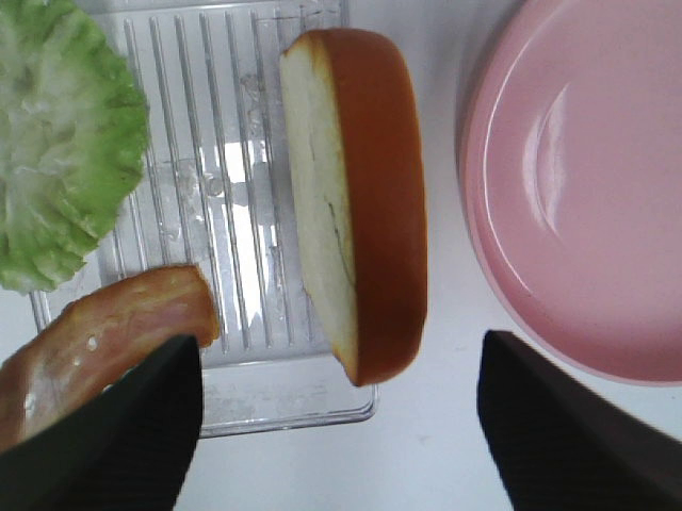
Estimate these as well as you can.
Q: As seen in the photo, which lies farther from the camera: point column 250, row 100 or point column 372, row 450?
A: point column 372, row 450
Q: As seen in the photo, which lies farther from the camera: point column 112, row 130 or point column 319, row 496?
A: point column 319, row 496
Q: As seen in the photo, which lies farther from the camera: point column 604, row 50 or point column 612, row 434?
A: point column 604, row 50
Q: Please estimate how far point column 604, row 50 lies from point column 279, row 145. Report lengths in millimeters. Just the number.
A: 155
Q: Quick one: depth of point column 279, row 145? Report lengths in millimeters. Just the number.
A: 248
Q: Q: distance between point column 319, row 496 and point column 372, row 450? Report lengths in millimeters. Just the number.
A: 39
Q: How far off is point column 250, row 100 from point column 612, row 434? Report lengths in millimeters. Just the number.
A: 206
